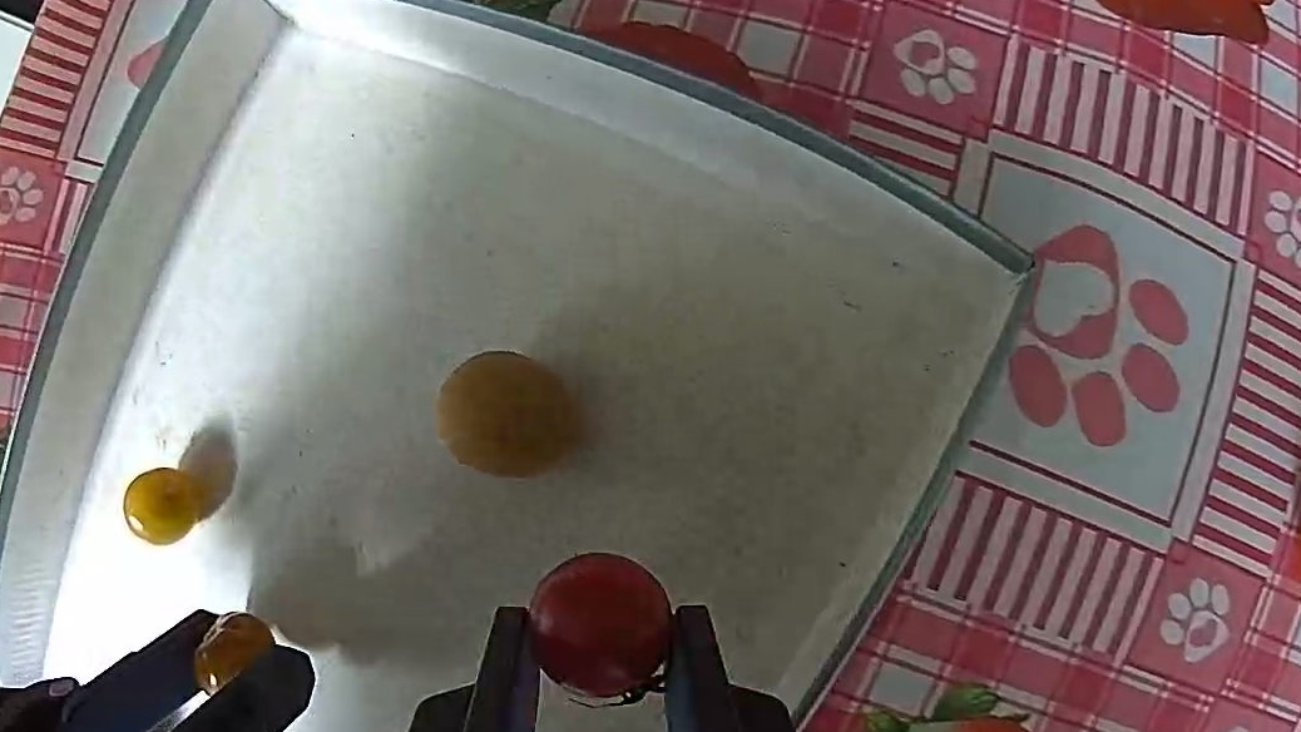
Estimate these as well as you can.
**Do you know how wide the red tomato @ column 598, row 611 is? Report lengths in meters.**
Best guess: 0.021 m.

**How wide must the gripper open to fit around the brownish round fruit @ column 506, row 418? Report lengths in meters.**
0.028 m wide.

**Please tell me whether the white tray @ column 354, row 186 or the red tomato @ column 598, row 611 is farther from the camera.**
The white tray, by depth.

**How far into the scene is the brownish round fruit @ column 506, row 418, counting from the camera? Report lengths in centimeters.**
14.5 cm, roughly.

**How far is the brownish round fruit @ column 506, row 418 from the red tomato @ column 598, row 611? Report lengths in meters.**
I'd say 0.047 m.

